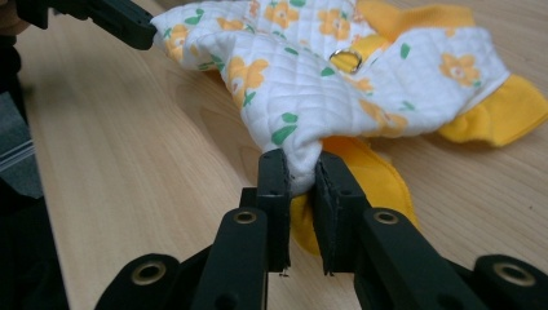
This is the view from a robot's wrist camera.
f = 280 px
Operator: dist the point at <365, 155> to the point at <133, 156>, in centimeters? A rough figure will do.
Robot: Around 16 centimeters
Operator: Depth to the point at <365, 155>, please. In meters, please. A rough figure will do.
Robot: Around 0.14 meters
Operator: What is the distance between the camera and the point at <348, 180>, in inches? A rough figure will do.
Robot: Around 3 inches
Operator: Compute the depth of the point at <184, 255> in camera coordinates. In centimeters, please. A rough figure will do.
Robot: Around 16 centimeters
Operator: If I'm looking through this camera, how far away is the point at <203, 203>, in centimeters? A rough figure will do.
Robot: Around 18 centimeters
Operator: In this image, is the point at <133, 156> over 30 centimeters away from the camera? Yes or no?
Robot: No
